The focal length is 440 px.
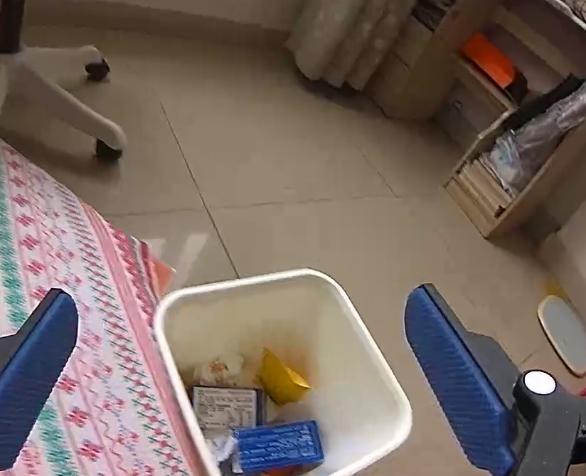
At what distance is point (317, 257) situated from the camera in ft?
3.081

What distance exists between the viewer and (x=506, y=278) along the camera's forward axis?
1228 millimetres

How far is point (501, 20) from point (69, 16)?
4.986 feet

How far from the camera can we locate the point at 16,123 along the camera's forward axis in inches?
30.16

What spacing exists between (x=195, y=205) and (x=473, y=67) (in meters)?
1.189

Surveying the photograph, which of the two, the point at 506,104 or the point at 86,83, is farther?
the point at 506,104

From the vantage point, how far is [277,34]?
1486 mm

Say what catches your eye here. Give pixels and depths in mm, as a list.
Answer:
- pale tiled floor [250,144]: 1090 mm
- blue box [279,443]: 491 mm
- white trash bin [363,344]: 474 mm
- cluttered wooden desk [557,39]: 1225 mm
- yellow wrapper [279,377]: 547 mm

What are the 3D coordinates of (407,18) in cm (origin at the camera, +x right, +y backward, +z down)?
(43.1, -139.9, -76.6)

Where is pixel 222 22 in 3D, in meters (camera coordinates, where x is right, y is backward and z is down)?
(-0.229, -1.349, -0.729)

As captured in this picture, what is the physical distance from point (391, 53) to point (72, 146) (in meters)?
1.185

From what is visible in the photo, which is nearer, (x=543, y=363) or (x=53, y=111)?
(x=53, y=111)

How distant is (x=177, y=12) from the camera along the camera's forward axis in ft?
4.073

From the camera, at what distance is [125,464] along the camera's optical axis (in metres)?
0.287

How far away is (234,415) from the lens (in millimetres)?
519

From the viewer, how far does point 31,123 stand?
31.10 inches

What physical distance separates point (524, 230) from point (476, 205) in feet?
1.054

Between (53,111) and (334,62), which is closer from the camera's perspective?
(53,111)
